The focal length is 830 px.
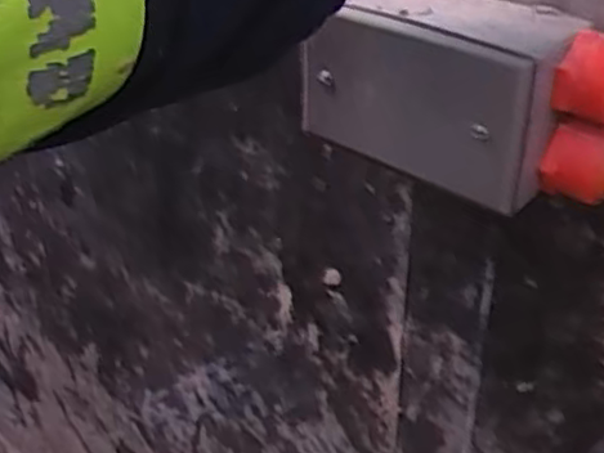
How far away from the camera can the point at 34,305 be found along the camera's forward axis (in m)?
0.950

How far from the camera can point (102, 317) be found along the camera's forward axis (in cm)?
82.8

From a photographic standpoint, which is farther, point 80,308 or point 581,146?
point 80,308

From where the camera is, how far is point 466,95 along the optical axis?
33.6 centimetres

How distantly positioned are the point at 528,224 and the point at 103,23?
27.4 centimetres

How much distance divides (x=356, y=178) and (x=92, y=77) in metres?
0.284

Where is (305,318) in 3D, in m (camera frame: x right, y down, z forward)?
(0.003, 0.064, 0.582)

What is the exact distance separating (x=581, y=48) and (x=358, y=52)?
0.304 ft

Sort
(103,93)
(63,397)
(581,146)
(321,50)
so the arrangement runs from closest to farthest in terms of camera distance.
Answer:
(103,93)
(581,146)
(321,50)
(63,397)

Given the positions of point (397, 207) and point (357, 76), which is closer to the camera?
point (357, 76)

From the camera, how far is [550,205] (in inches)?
16.10

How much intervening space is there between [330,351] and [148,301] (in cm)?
22.3

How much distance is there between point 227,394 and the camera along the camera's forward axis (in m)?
0.707

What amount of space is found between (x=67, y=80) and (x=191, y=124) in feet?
1.206

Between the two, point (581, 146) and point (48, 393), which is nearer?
point (581, 146)

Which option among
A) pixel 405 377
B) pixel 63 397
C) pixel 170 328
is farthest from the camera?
pixel 63 397

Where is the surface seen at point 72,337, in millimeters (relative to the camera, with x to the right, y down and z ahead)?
(-254, 124, 904)

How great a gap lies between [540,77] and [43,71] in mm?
193

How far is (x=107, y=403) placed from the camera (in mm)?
915

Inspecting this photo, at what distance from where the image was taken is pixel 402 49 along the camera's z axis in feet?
1.147

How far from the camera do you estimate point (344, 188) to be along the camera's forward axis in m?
0.499

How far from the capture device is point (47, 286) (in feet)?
2.945

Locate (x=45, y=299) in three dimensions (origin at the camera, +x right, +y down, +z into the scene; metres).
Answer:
(-0.289, 0.082, 0.917)
